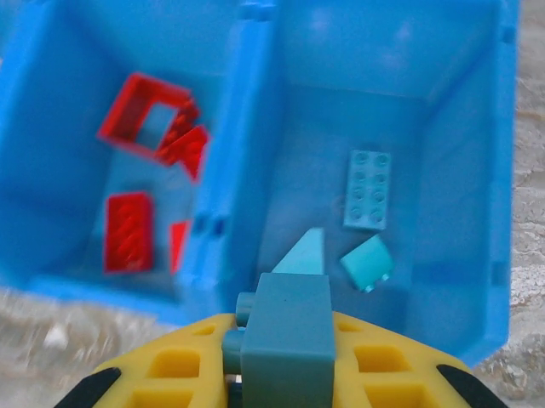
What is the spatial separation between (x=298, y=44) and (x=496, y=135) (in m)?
0.151

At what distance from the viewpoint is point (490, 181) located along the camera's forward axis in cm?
17.1

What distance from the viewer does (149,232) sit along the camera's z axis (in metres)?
0.283

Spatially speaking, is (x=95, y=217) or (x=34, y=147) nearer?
(x=34, y=147)

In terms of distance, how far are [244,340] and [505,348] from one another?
0.272 meters

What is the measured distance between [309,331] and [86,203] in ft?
0.902

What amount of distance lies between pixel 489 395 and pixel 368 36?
0.777 ft

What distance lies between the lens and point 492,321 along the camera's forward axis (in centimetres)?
15.5

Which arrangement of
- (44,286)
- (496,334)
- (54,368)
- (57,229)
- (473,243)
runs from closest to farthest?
(496,334) → (473,243) → (44,286) → (57,229) → (54,368)

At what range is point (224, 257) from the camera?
17.7 cm

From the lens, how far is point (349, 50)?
251mm

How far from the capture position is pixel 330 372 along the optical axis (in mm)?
63

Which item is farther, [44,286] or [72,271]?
[72,271]

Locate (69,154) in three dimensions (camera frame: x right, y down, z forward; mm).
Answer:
(-161, -39, 259)

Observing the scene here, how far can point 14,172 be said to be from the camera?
8.47 inches

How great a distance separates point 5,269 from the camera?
0.219 meters

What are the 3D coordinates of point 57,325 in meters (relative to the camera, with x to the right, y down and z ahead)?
(-0.187, 0.105, 0.285)

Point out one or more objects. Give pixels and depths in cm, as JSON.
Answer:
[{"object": "held light blue brick", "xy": [285, 335], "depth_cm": 6.7}]
